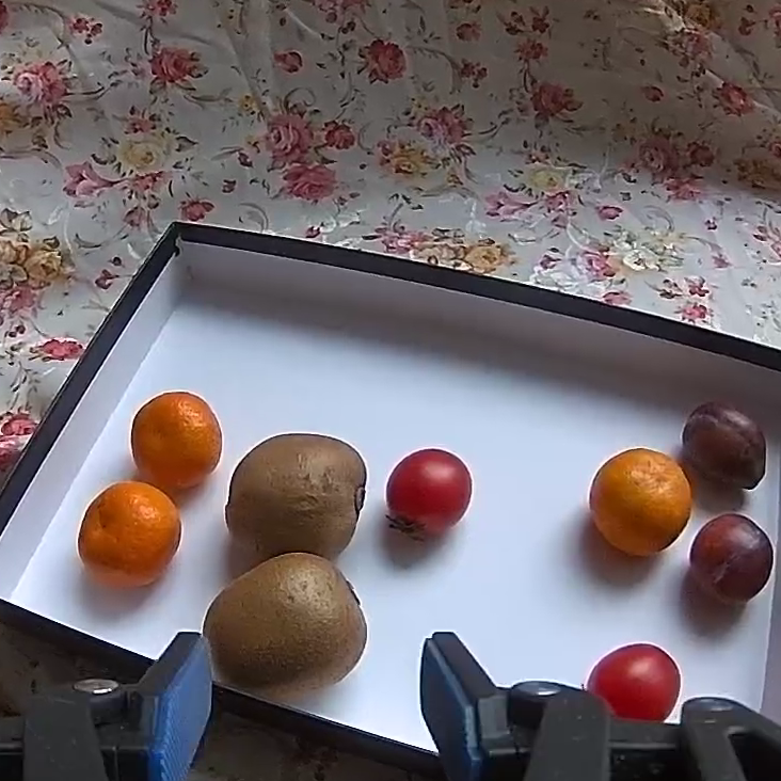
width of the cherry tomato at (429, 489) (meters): 0.033
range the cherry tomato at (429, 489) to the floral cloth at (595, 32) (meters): 0.320
